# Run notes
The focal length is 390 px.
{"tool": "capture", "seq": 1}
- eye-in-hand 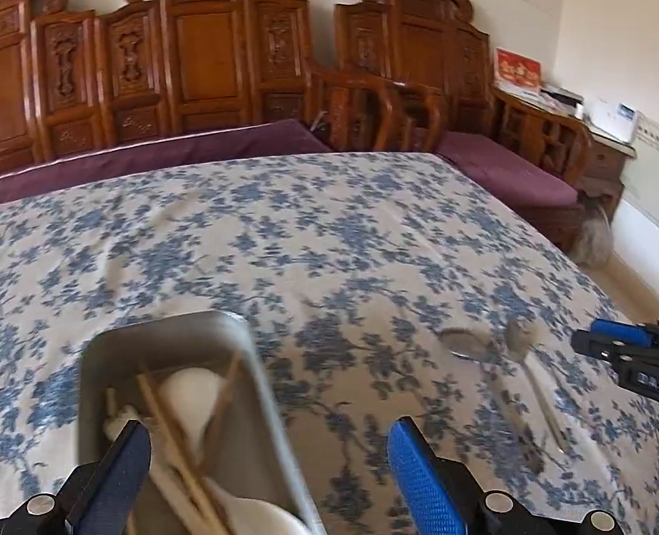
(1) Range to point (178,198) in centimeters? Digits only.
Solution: 53.3
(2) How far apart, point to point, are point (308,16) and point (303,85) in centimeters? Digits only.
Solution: 26.3
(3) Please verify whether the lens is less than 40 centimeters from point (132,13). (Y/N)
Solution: N
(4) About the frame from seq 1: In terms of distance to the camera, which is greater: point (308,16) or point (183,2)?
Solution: point (308,16)
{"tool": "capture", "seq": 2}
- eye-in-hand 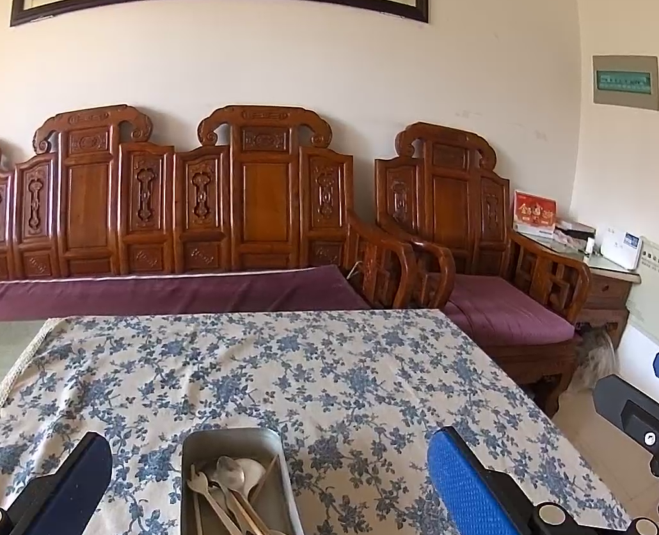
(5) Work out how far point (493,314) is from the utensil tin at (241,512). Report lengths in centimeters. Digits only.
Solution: 110.4
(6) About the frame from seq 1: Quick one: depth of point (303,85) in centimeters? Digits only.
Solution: 125.5
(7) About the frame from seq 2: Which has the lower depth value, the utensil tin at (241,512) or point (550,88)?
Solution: utensil tin at (241,512)
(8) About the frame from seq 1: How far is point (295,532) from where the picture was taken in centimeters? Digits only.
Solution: 18.0
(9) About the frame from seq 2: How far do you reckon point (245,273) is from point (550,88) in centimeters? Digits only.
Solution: 186.8
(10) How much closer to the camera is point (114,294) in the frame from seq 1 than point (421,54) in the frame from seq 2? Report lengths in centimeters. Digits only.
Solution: 119.9
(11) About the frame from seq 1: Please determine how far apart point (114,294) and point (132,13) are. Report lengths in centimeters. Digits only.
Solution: 113.1
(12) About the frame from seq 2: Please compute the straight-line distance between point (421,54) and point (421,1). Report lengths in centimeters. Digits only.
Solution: 27.0
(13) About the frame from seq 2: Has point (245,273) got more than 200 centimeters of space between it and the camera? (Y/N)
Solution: N
